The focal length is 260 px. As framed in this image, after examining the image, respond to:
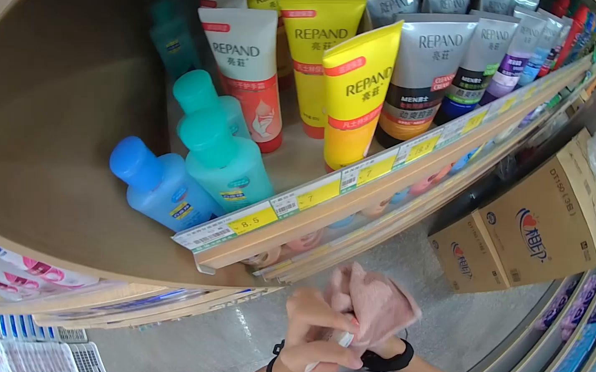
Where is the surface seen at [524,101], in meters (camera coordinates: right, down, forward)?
(0.318, -0.109, 0.237)

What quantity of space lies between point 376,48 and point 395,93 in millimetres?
71

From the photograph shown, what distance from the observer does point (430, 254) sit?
4.514ft

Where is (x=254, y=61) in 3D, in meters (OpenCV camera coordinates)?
(-0.027, -0.075, 0.140)

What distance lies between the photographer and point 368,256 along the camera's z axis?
143.1 cm

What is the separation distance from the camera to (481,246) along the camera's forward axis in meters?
0.95

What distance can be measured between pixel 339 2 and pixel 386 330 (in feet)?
1.05

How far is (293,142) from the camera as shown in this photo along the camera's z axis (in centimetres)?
24.0

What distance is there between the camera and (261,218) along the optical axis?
19.7cm

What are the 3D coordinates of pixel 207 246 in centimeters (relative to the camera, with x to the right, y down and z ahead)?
(-7.4, 5.1, 19.8)

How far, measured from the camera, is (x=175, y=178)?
137mm

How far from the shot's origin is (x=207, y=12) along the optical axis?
0.12 m

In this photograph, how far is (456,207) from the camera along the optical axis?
159.0 cm

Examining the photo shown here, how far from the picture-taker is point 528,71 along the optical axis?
20.7 cm

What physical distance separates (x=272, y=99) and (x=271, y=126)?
2.9 cm
